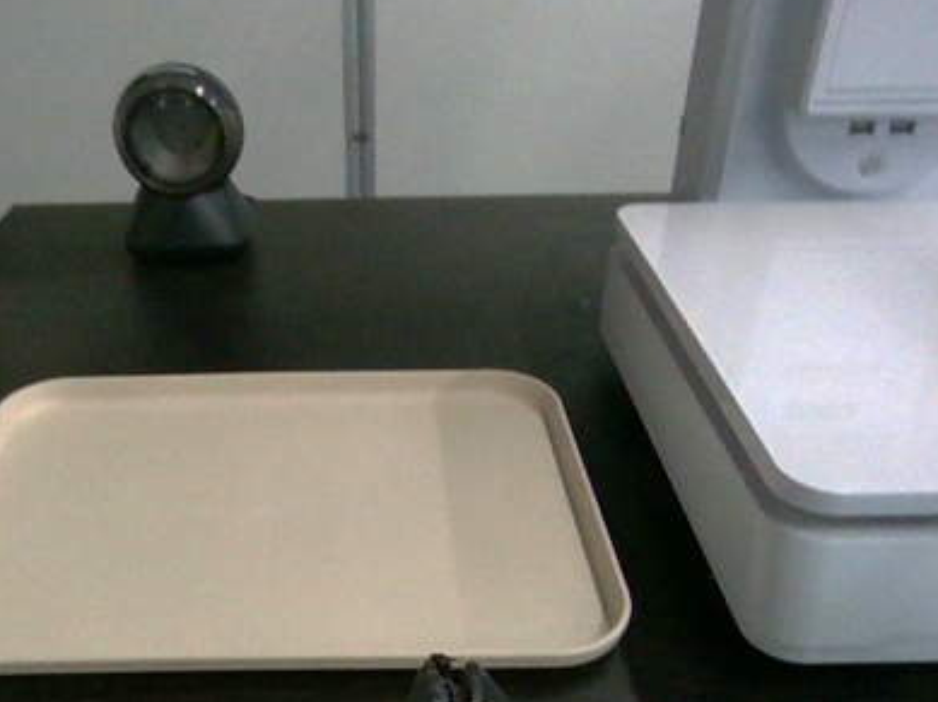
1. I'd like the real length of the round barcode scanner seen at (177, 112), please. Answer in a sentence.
It's 0.137m long.
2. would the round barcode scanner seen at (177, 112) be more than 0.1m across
No
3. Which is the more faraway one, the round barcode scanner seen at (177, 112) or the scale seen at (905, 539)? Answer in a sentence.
My answer is the round barcode scanner.
